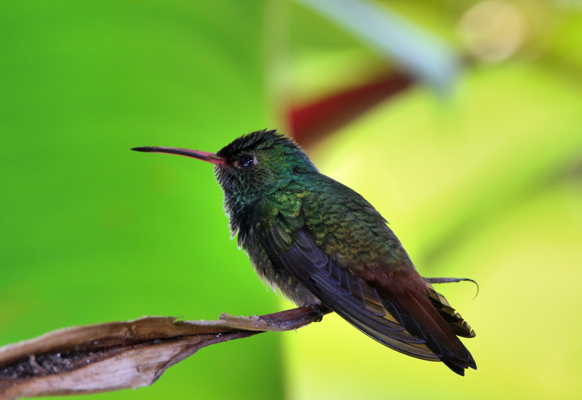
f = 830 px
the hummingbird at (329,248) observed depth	18.9 centimetres
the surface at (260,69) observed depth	22.1 centimetres
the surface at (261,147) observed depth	21.3 centimetres
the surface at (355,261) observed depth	18.6 centimetres
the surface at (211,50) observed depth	22.0 centimetres
